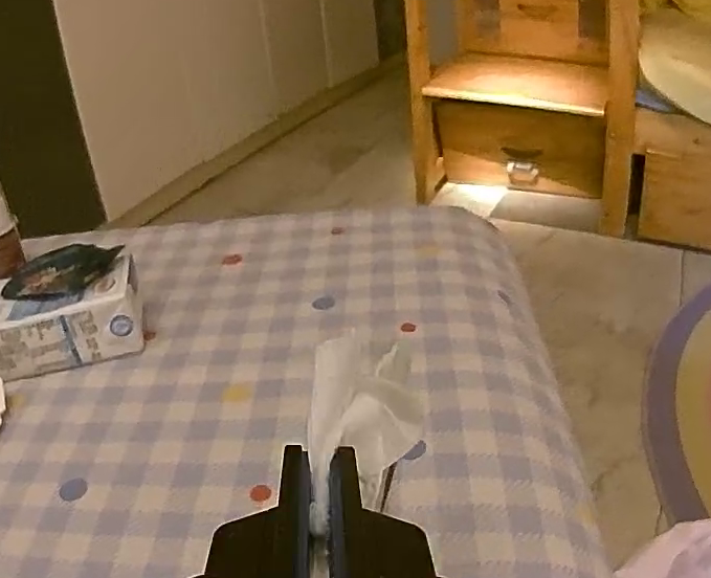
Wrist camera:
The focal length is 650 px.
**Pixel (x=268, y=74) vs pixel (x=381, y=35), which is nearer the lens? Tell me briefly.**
Of pixel (x=381, y=35) and pixel (x=268, y=74), the one nearer the lens is pixel (x=268, y=74).

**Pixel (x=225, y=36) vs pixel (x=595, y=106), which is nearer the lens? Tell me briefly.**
Of pixel (x=595, y=106) and pixel (x=225, y=36), the one nearer the lens is pixel (x=595, y=106).

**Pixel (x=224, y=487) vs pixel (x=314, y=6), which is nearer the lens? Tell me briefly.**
Of pixel (x=314, y=6) and pixel (x=224, y=487), the one nearer the lens is pixel (x=224, y=487).

